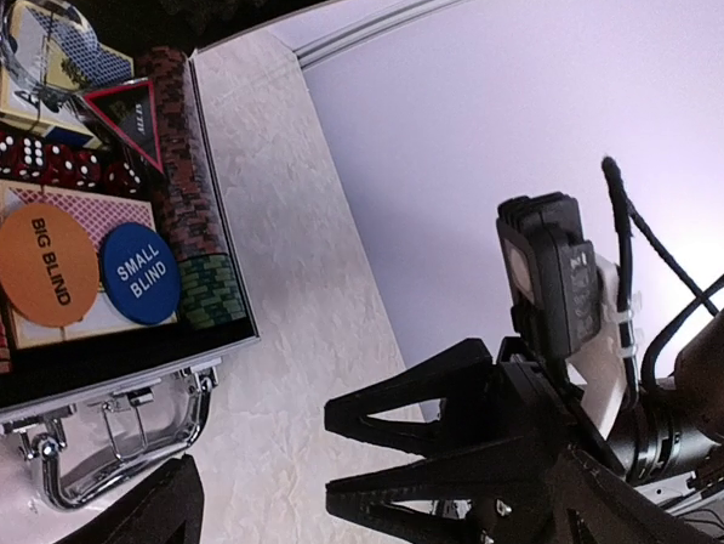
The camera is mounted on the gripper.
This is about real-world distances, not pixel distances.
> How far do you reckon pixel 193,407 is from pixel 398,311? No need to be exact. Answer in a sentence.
My estimate is 0.52 metres.
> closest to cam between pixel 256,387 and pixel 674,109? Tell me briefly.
Closer: pixel 256,387
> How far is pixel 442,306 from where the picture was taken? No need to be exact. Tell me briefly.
Roughly 0.68 metres.
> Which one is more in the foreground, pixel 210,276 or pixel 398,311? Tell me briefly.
Going with pixel 210,276.
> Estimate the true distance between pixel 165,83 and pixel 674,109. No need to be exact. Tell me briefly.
Approximately 0.72 metres.
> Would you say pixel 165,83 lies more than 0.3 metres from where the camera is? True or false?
False.
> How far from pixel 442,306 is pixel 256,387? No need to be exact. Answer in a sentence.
They're about 0.45 metres apart.
